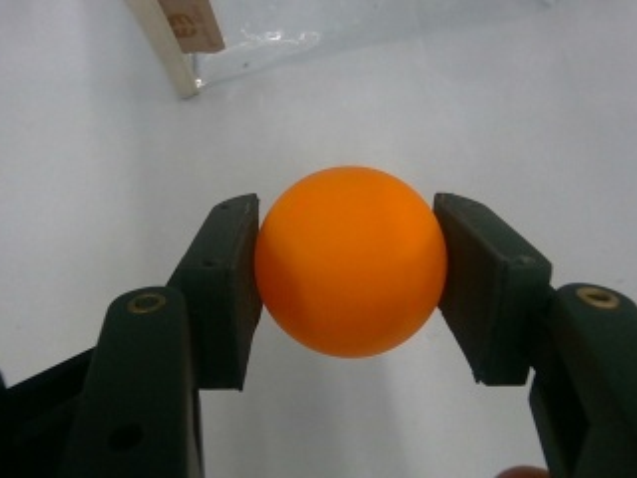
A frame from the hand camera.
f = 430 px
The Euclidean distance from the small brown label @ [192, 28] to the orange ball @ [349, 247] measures 12cm.
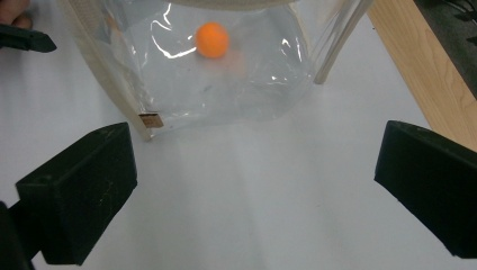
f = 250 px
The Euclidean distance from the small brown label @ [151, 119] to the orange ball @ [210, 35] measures 13cm.
